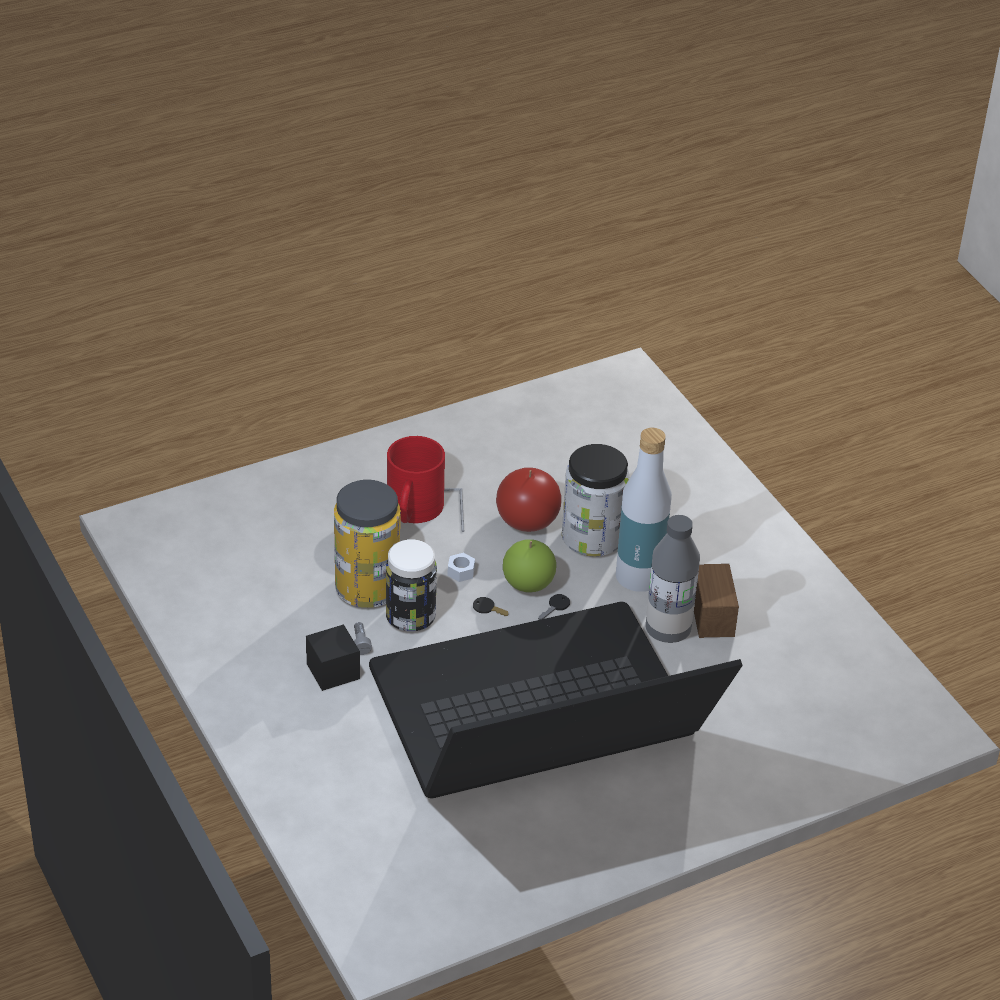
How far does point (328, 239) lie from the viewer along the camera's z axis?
4.597m

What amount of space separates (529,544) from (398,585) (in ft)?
0.618

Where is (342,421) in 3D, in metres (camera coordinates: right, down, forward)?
(-0.278, -0.139, 4.186)

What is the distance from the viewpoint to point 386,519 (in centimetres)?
285.2

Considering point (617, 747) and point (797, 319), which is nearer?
point (617, 747)

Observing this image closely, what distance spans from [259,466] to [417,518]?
0.774ft

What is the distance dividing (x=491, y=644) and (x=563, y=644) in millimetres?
88

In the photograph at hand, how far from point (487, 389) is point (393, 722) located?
5.082 feet

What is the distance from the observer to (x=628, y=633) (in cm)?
290.5

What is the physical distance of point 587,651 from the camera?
288.0cm

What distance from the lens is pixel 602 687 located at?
283.4cm

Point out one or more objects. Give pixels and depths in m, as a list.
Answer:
- bolt [362, 639]: 2.867 m
- bottle [643, 513]: 2.892 m

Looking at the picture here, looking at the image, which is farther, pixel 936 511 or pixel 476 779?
pixel 936 511

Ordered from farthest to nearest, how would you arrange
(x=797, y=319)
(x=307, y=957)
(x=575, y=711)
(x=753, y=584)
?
(x=797, y=319) → (x=307, y=957) → (x=753, y=584) → (x=575, y=711)

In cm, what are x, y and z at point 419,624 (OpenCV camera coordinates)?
(-9.8, 15.2, 289.9)

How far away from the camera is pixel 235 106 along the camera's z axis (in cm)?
494.2

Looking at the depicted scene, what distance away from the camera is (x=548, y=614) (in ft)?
9.647

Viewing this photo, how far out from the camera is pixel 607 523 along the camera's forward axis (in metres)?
2.982
